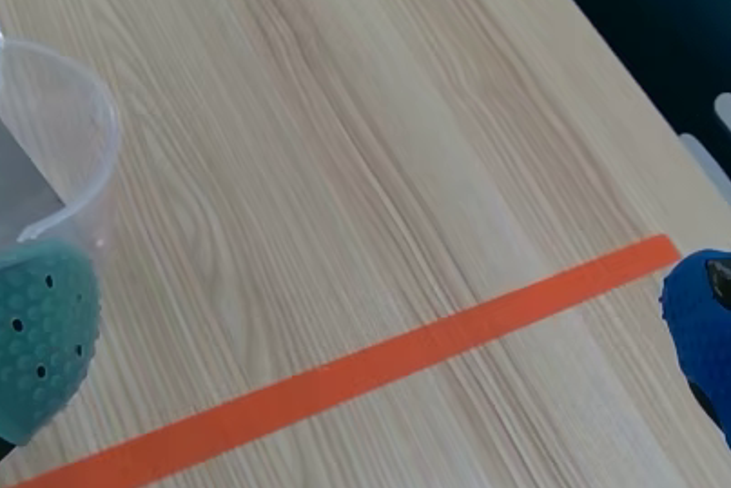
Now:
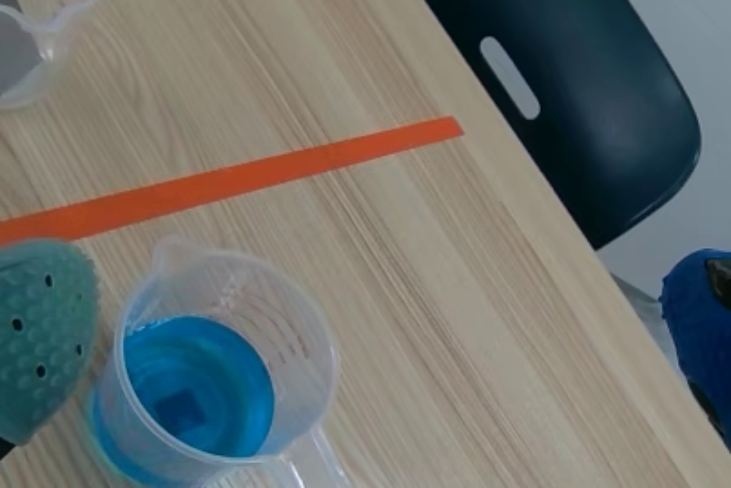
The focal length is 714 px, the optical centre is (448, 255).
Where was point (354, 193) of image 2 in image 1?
[507, 375]
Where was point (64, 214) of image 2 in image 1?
[91, 467]
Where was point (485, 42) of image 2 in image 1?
[721, 100]
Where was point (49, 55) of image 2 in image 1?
hidden
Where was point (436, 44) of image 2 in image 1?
[642, 128]
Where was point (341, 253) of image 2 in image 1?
[483, 478]
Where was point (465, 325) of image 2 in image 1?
out of view
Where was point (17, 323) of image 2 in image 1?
on the gripper
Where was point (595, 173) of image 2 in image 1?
out of view
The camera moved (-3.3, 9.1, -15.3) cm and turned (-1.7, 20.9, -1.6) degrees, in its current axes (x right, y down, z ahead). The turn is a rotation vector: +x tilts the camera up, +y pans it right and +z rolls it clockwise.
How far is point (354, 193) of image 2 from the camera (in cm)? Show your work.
Same point in image 1: (507, 375)
Lens distortion: small
Corrected for the turn = (507, 375) rotated by (1.7, -20.9, 1.6) degrees = (238, 355)
Disparity in y = 355 - 193 = 162 px
Pixels from centre = 355 - 255 = 100 px
Depth = (focal length * move down - pixels from centre * move ahead) / disparity = (714 * 9.1 - 100 * (-15.3)) / 162 = (6497.4 - (-1530)) / 162 = 8027.4 / 162 = 49.6 cm
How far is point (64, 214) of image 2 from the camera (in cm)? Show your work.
Same point in image 1: (91, 467)
Lens distortion: small
Corrected for the turn = (91, 467) rotated by (1.7, -20.9, 1.6) degrees = (-332, 491)
Disparity in x = -332 - 64 = -396 px
Pixels from centre = -332 - 448 = -780 px
Depth = (focal length * move right - pixels from centre * move ahead) / disparity = (714 * (-3.3) - (-780) * (-15.3)) / (-396) = (-2356.2 - 11934) / (-396) = -14290.2 / (-396) = 36.1 cm
